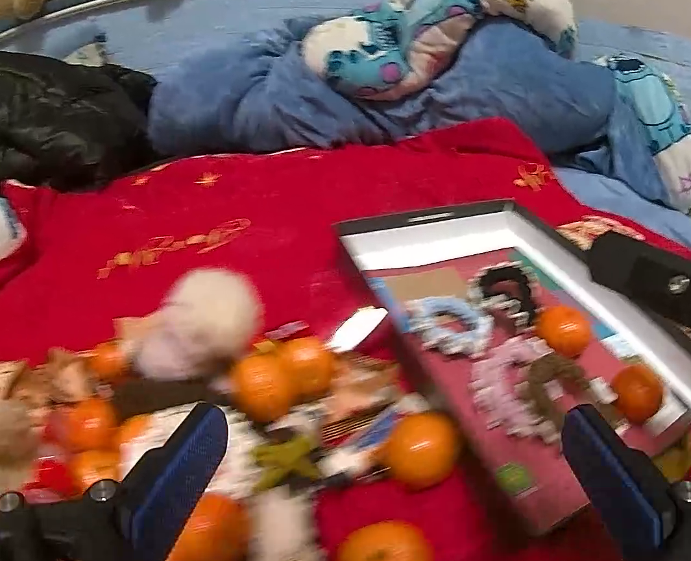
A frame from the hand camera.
(1) Seen from the camera, which is farther off, the spot at (508, 469) or the spot at (200, 554)? Answer in a sentence.
Solution: Of the pair the spot at (508, 469) and the spot at (200, 554), the one farther out is the spot at (508, 469).
(2) Seen from the camera, which is farther off, the spot at (152, 227) or the spot at (345, 384)? Answer in a sentence.
Solution: Of the pair the spot at (152, 227) and the spot at (345, 384), the one farther out is the spot at (152, 227).
(3) Seen from the camera, which is farther off, the spot at (600, 59) or the spot at (568, 215)? Answer in a sentence.
Solution: Of the pair the spot at (600, 59) and the spot at (568, 215), the one farther out is the spot at (600, 59).
(4) the depth at the spot at (364, 69)? I need it in cm. Answer in a sentence.
Solution: From the viewpoint of this photo, the spot at (364, 69) is 64.8 cm away.
